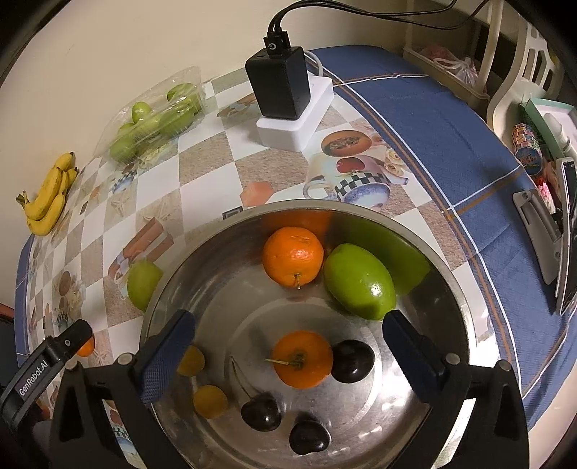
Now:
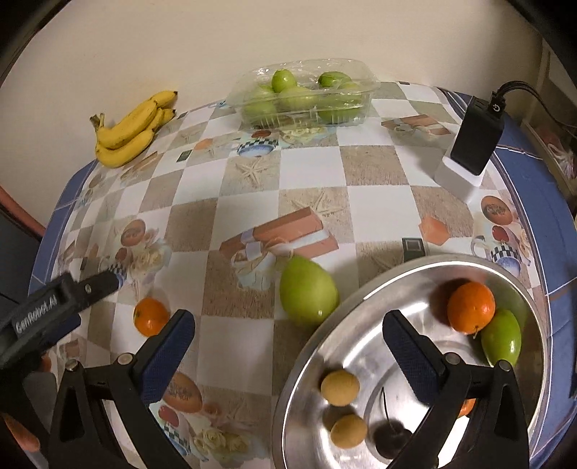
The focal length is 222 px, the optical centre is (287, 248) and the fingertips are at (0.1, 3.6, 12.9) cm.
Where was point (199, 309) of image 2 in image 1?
[105, 324]
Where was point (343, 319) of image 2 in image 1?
[159, 299]
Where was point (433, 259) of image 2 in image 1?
[223, 223]
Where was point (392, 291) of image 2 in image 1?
[198, 264]
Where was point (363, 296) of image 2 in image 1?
[170, 276]
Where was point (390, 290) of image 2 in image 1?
[194, 264]
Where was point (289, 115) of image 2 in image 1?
[143, 143]
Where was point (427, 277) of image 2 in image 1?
[229, 241]
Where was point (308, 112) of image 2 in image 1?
[154, 134]
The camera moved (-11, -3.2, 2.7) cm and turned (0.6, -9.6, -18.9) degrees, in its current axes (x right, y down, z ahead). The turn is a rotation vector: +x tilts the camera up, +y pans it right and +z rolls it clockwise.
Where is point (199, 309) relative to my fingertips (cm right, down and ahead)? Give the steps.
Same point in image 1: (105, 324)
Lens distortion: too large to triangulate
Estimated depth: about 17.9 cm
Right of the camera: about -7.8 cm
Down from the camera: about 5.4 cm
From the fingertips = (right, down, depth) - fingertips = (-7.8, 5.4, 17.9) - (0.1, 3.6, 12.9) = (-7.9, 1.8, 5.0) cm
Would the fingertips close on that exact spot? no
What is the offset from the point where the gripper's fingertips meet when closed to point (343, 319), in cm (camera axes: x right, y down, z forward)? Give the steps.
Same point in image 1: (159, 299)
Lens distortion: too large to triangulate
Estimated depth: about 12.5 cm
Right of the camera: about 3.3 cm
Down from the camera: about 4.2 cm
From the fingertips = (right, down, depth) - fingertips = (3.3, 4.2, 12.5) - (0.1, 3.6, 12.9) = (3.2, 0.6, -0.4) cm
Would the fingertips close on that exact spot? maybe
